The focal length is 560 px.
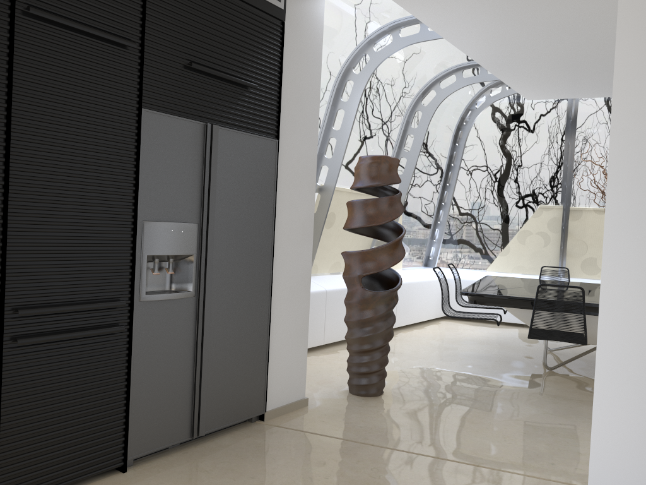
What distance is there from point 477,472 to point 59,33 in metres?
2.94

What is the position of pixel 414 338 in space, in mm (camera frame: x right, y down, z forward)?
(1087, 1147, 6670)

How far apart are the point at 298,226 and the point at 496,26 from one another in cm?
227

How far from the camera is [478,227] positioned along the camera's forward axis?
8487 millimetres

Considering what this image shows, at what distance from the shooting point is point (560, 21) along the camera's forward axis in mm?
4203

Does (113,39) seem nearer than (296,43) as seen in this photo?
Yes

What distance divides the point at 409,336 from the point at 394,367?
1670mm

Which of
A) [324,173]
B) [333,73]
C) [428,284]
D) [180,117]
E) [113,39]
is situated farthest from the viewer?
[428,284]

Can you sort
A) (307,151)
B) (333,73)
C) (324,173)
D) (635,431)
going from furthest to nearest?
(324,173)
(333,73)
(307,151)
(635,431)

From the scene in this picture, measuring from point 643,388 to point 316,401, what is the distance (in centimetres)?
281

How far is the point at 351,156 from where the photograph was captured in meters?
6.33

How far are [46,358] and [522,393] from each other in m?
3.60

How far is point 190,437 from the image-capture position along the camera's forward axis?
3.09 m

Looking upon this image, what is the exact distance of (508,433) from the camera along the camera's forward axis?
360 cm

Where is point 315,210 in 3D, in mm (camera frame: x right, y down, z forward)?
(-78, -343, 6021)

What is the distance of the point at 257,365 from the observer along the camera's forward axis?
11.5 feet

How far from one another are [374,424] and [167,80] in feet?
8.00

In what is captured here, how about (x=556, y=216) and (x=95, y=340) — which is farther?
(x=556, y=216)

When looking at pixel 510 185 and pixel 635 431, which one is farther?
pixel 510 185

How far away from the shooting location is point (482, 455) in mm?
3218

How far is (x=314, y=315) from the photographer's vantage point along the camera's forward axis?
5647mm

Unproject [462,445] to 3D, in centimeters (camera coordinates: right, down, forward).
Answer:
(83, 122, 336)

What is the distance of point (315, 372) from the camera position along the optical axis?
4.87 meters
